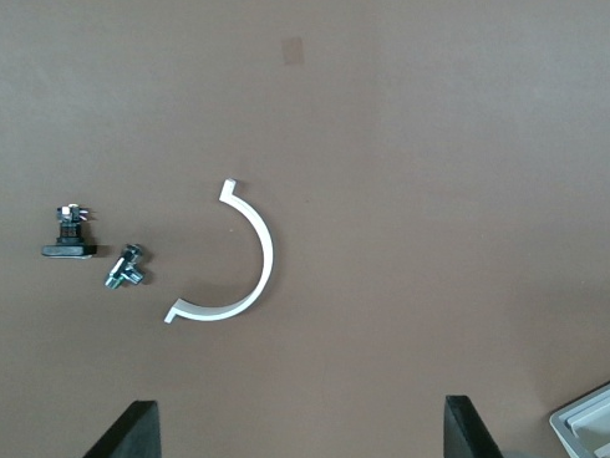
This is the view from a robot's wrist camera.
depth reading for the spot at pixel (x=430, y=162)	56.8cm
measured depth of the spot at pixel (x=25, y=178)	60.9cm
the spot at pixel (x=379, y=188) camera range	57.8cm
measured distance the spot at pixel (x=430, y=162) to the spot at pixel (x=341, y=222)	12.8cm
